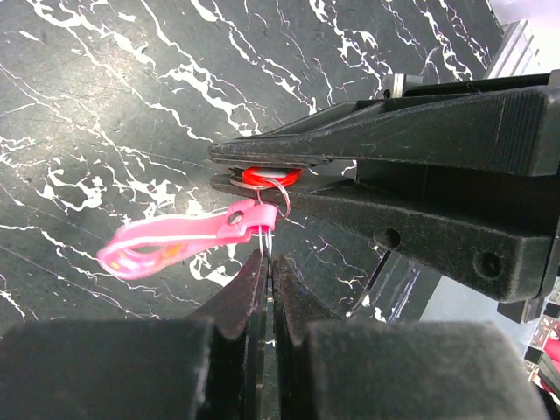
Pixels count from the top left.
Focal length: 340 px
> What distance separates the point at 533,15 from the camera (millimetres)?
Its depth is about 529 millimetres.
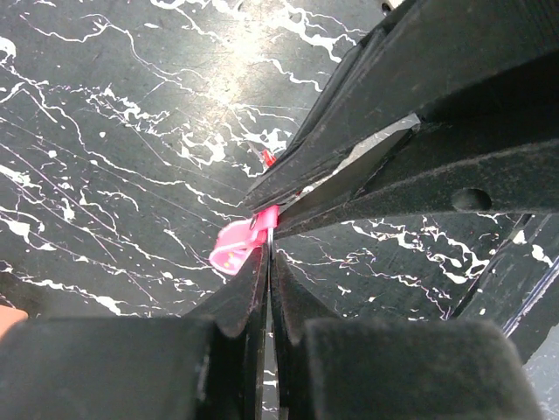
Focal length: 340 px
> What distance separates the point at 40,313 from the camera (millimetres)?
Its depth is about 345 millimetres.
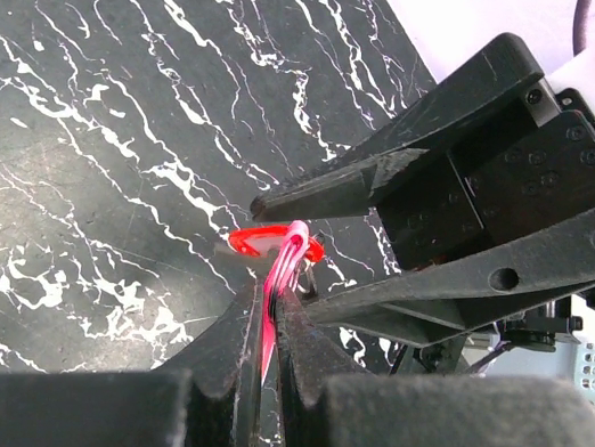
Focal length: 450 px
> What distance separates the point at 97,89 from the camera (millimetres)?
Its depth is about 329 millimetres.
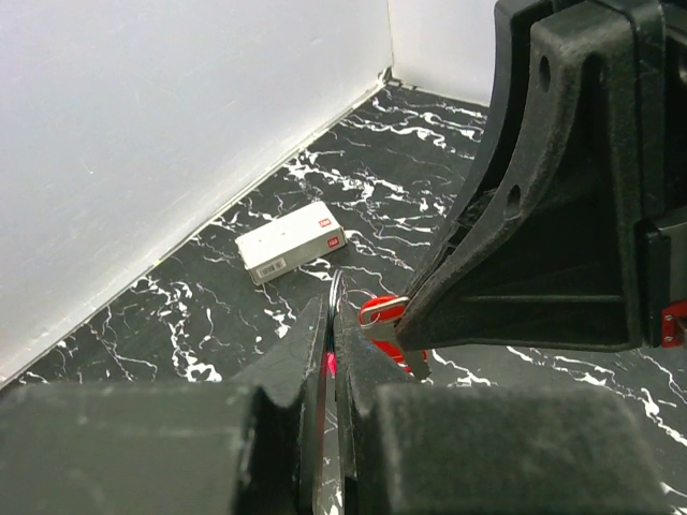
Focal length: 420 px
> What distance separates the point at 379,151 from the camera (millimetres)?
Its depth is about 600 millimetres.
